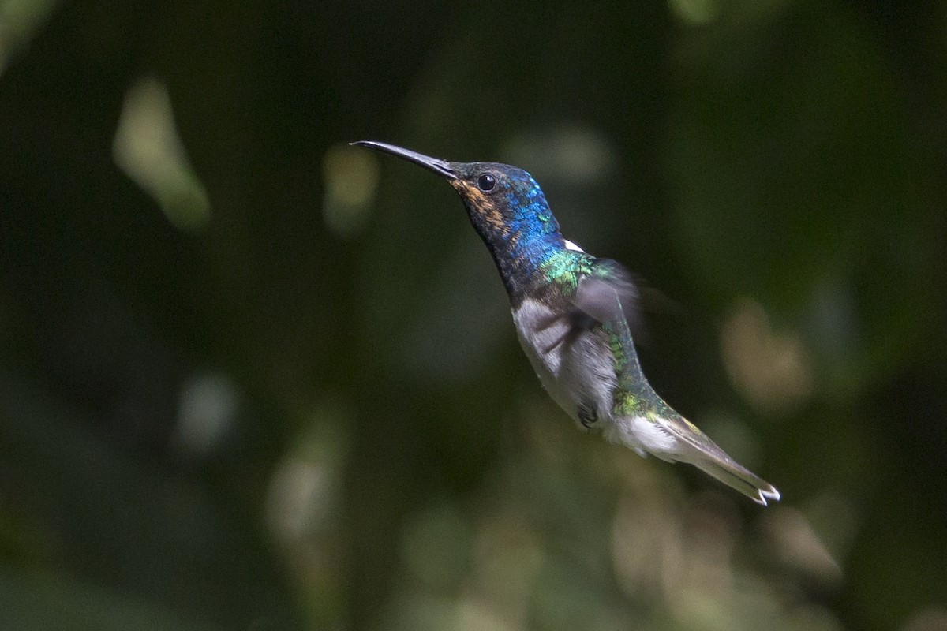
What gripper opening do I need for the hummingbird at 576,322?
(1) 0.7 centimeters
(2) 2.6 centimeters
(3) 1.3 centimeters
2
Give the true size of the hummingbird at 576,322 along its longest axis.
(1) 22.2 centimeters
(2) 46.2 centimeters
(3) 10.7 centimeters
3
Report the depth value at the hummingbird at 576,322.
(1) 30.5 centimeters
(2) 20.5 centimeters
1
